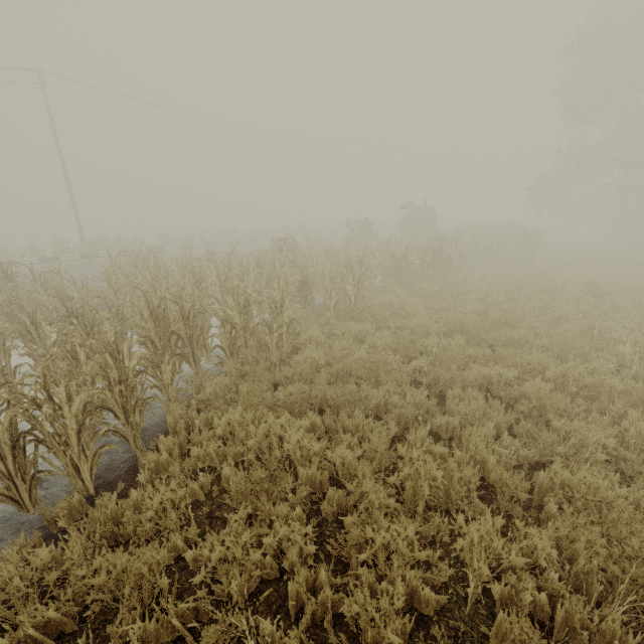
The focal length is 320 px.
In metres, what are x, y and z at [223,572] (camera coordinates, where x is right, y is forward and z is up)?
(-0.83, 2.74, -2.12)

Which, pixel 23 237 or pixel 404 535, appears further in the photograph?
pixel 23 237

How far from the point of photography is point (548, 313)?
27.2ft

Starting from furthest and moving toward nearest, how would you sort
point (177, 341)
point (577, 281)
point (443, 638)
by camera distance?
1. point (577, 281)
2. point (177, 341)
3. point (443, 638)

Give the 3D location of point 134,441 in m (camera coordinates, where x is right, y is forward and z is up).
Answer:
(-2.72, 4.66, -1.73)

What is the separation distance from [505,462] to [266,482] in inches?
112

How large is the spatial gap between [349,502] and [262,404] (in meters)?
2.06

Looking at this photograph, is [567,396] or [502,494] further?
[567,396]

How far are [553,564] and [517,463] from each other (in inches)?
60.9

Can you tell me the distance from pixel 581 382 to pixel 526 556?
3.40 metres

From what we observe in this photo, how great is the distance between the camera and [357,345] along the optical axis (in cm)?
692

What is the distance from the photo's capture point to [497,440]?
4.63 m

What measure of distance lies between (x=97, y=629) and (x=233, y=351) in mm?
4160

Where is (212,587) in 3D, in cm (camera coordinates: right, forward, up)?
(-93, 274, -226)

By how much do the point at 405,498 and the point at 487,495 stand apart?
1007 millimetres

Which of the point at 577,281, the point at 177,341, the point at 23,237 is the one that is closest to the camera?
the point at 177,341

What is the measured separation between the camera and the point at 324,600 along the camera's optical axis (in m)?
2.62

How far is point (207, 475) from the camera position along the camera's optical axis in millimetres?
3908

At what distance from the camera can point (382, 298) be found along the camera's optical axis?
9820mm

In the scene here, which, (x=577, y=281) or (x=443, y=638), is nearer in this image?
(x=443, y=638)

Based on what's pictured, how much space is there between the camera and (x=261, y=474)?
11.0 ft

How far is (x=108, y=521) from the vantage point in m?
3.41

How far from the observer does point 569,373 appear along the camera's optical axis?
5223 mm
